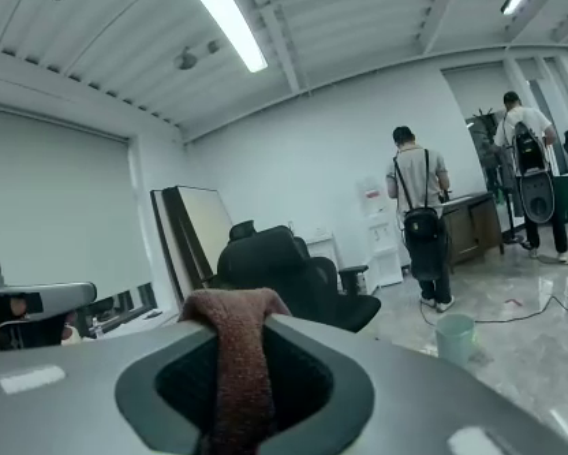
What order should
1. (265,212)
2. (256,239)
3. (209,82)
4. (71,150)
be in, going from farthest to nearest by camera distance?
(265,212) > (209,82) > (71,150) > (256,239)

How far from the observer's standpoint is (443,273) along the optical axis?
153.2cm

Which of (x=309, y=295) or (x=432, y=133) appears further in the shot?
(x=432, y=133)

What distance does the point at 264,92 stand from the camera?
2.674m

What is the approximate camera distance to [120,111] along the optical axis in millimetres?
1827

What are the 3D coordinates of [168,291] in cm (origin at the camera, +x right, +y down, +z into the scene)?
(-138.4, 81.1, 224.9)

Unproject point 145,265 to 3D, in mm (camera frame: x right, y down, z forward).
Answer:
(-1625, 484, 2120)

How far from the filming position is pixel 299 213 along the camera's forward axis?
9.536ft

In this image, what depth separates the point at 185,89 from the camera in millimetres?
2112

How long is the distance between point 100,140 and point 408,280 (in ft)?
13.589

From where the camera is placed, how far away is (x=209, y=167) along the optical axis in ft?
10.380

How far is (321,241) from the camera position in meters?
2.514

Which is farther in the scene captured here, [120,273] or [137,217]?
[137,217]

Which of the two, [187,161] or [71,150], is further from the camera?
[187,161]

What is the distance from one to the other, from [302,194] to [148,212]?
205.1 centimetres

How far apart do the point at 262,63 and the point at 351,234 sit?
7.496 ft

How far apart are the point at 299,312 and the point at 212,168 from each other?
3.018 m

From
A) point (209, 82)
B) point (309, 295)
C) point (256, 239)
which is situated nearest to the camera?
point (309, 295)

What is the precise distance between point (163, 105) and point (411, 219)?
10.371 ft

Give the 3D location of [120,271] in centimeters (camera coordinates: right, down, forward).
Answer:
(-171.2, 50.2, 179.1)

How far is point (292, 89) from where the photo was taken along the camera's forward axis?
2516mm

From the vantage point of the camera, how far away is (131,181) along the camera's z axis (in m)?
2.174

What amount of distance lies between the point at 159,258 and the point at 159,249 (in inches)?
4.67
